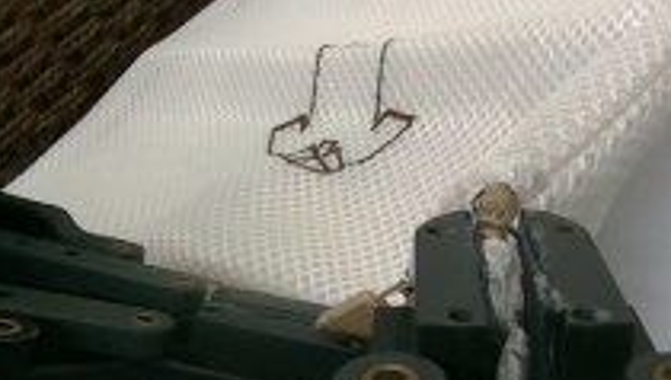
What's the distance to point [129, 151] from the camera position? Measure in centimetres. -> 30.6 centimetres.
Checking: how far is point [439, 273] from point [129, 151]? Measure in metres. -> 0.237 metres.
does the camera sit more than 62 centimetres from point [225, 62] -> No.
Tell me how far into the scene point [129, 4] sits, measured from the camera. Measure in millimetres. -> 364 millimetres.
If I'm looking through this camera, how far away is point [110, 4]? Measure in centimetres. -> 35.7 centimetres.
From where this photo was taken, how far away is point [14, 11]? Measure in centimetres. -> 32.7 centimetres.
